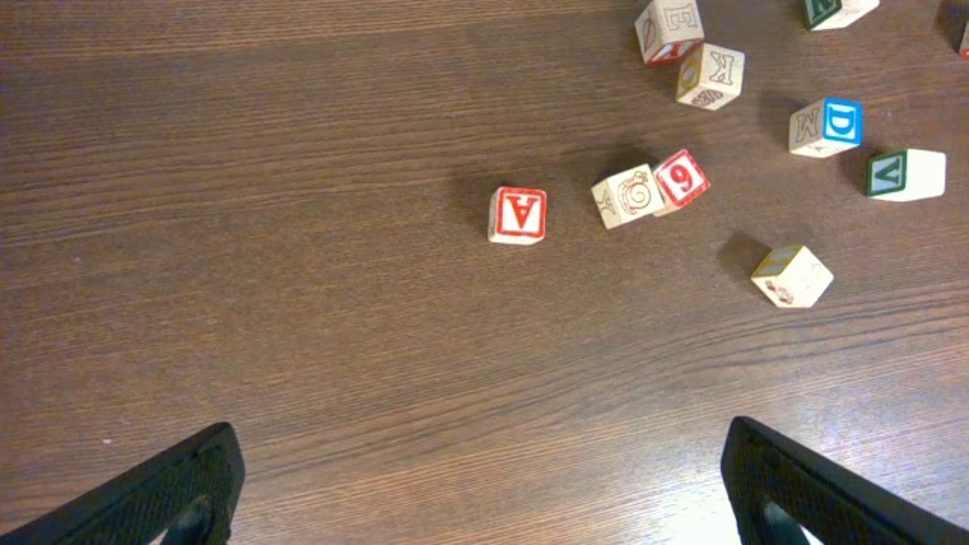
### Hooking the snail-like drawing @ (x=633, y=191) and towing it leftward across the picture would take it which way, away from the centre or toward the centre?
Toward the centre.

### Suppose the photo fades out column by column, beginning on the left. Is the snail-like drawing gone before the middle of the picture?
No.

